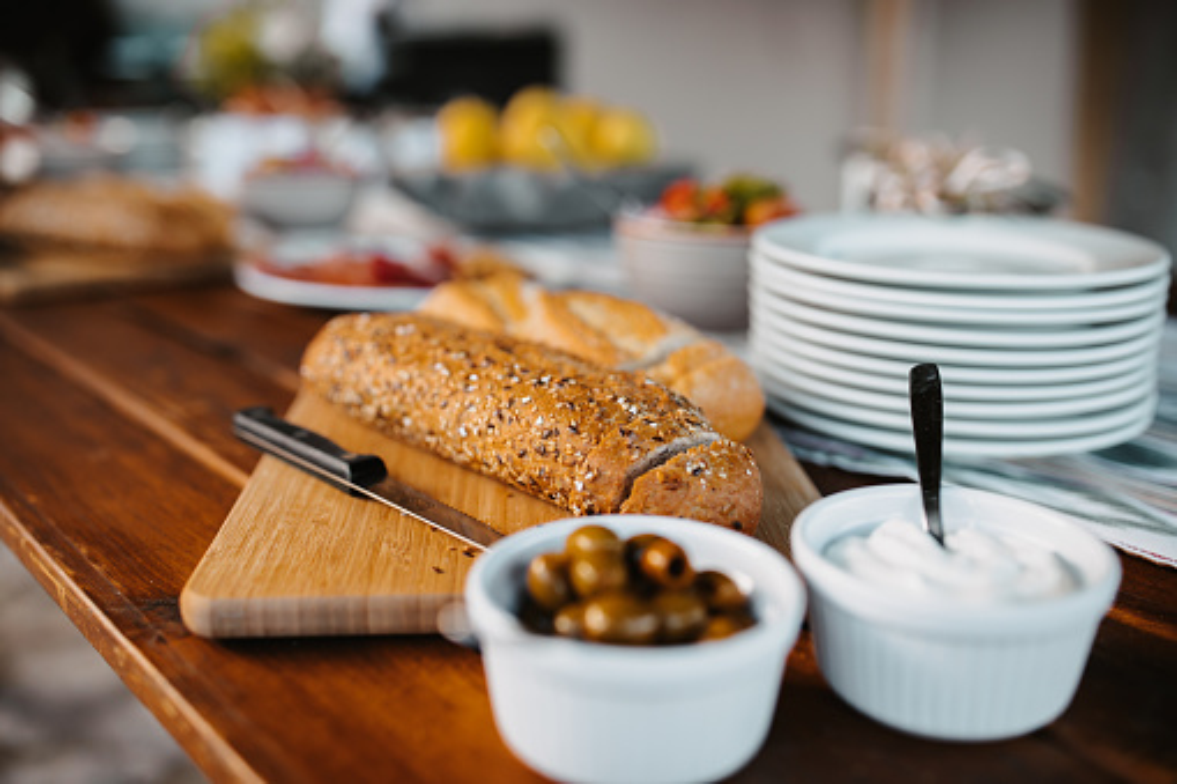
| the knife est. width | 0.019 metres |
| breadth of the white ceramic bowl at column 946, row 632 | 0.103 metres |
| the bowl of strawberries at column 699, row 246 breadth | 0.120 metres |
